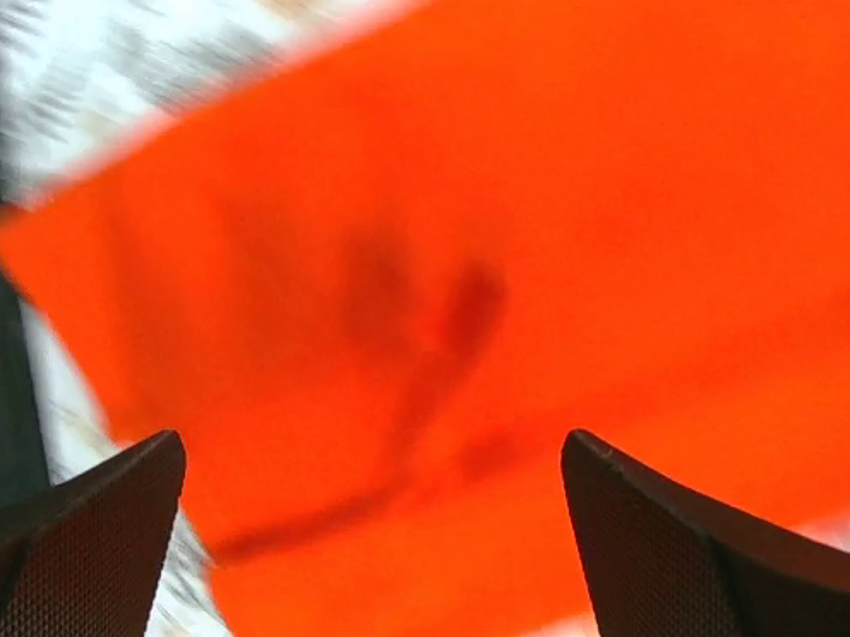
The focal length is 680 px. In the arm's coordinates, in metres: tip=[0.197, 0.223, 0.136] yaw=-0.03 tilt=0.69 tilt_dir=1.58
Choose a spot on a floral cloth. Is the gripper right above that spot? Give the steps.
Floral cloth: at (105, 33)
Where the gripper would land: (385, 351)
Offset right in the image ≈ -0.106 m
Offset up in the image ≈ 0.119 m
Image right, in the arm's axes = (cos(yaw), sin(yaw)) = (cos(-0.03), sin(-0.03)) = (1.000, -0.030)
Image up, in the arm's axes = (-sin(yaw), cos(yaw)) = (0.030, 1.000)
Move = offset right * image right + offset up * image up = -0.106 * (1.000, -0.030) + 0.119 * (0.030, 1.000) = (-0.102, 0.122) m
Target = tip + move = (0.197, 0.223) + (-0.102, 0.122) = (0.095, 0.345) m
Distance to move = sqrt((-0.102)^2 + 0.122^2) = 0.159 m
Lined up (within 0.02 m)? 0.159 >= 0.02, so no
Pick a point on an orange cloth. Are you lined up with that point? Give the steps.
Orange cloth: at (607, 196)
Where the gripper would land: (385, 351)
Offset right in the image ≈ 0.080 m
Offset up in the image ≈ 0.059 m
Image right, in the arm's axes = (cos(yaw), sin(yaw)) = (cos(-0.03), sin(-0.03)) = (1.000, -0.030)
Image up, in the arm's axes = (-sin(yaw), cos(yaw)) = (0.030, 1.000)
Move = offset right * image right + offset up * image up = 0.080 * (1.000, -0.030) + 0.059 * (0.030, 1.000) = (0.082, 0.057) m
Target = tip + move = (0.197, 0.223) + (0.082, 0.057) = (0.279, 0.280) m
Distance to move = sqrt(0.082^2 + 0.057^2) = 0.100 m
Lined up (within 0.02 m)? 0.100 >= 0.02, so no
